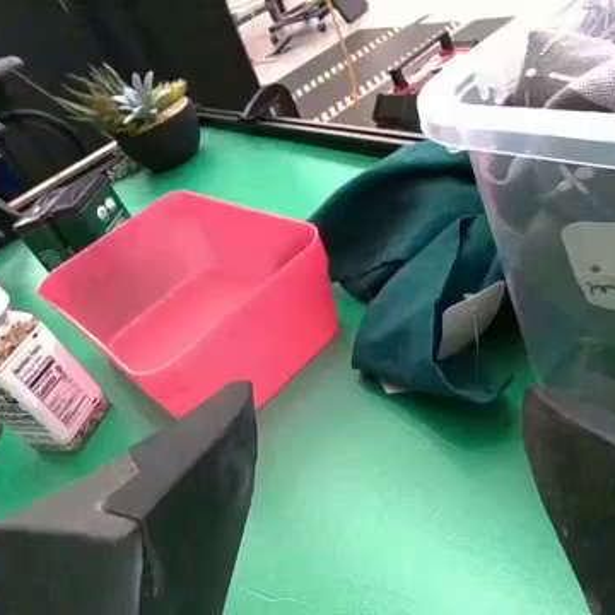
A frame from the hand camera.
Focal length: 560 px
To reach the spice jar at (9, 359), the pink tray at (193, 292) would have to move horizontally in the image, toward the left.
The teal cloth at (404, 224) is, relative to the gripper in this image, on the right.
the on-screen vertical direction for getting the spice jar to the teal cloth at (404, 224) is up
